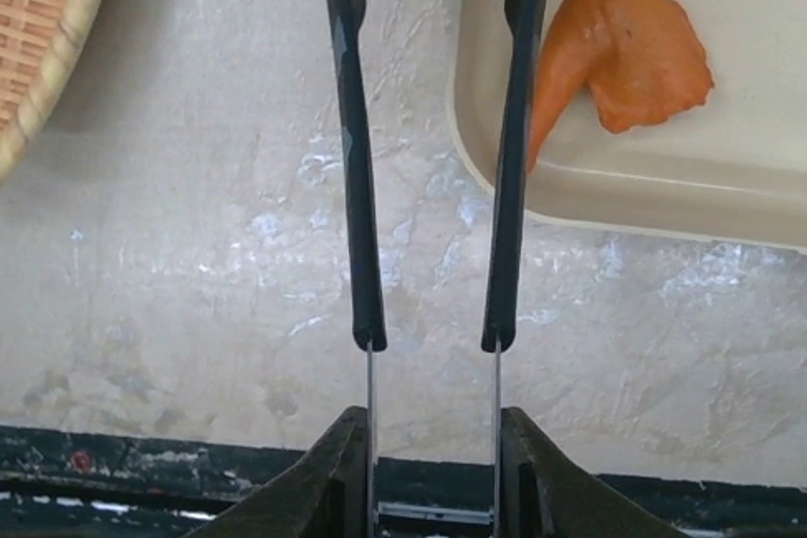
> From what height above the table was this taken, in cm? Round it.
The camera is at 25cm.
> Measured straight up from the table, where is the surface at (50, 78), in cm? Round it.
Its height is 3cm.
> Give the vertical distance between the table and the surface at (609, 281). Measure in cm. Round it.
It's 0cm up.
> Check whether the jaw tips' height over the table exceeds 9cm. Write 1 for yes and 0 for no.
1
